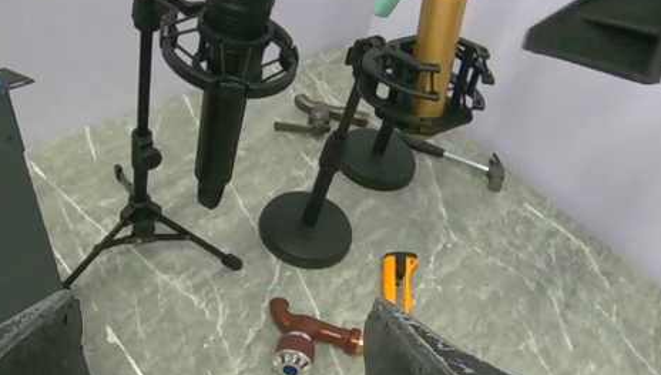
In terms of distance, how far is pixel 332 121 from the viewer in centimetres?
89.3

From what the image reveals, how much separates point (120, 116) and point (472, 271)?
48.4 cm

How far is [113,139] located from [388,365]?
69.9cm

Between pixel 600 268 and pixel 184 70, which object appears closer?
pixel 184 70

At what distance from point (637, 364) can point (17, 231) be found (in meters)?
0.661

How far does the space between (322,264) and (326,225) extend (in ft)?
0.170

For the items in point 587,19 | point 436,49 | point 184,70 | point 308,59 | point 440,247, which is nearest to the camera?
point 587,19

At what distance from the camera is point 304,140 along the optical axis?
84.7 centimetres

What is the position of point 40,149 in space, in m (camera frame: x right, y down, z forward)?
(-0.351, -0.048, 0.711)

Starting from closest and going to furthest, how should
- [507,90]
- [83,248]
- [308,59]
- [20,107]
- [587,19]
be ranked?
[587,19], [83,248], [20,107], [507,90], [308,59]

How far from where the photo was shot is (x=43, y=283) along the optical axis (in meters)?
0.401

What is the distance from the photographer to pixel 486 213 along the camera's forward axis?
0.833 metres

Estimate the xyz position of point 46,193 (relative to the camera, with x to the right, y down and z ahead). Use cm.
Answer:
(-32.3, 0.5, 66.5)

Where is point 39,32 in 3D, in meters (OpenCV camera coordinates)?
(-0.315, -0.169, 0.642)

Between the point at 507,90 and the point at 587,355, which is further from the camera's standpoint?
the point at 507,90

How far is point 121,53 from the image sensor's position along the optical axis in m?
0.737

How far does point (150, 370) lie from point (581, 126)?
638mm

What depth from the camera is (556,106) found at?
879 mm

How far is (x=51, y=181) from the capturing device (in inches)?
26.73

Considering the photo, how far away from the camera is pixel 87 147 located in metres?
0.731

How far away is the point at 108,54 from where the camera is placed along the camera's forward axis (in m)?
0.725

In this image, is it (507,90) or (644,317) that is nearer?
(644,317)

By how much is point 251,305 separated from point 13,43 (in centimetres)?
37.7
